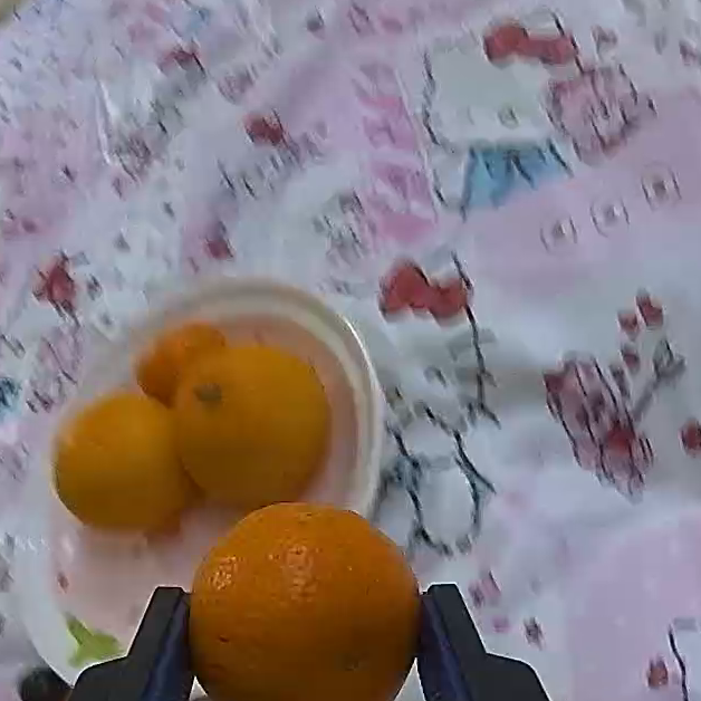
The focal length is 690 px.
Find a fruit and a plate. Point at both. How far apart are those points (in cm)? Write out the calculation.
Fruit: pixel (306, 603), depth ~ 10.5 cm
Plate: pixel (83, 583), depth ~ 31.0 cm
Difference in the image plane ~ 11.5 cm
Depth difference = 31.0 - 10.5 = 20.5 cm
Total distance = sqrt(difference in the image plane**2 + depth difference**2) = sqrt(11.5**2 + 20.5**2) = 23.5 cm
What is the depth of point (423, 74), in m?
0.340
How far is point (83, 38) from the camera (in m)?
0.577
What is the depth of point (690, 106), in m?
0.221
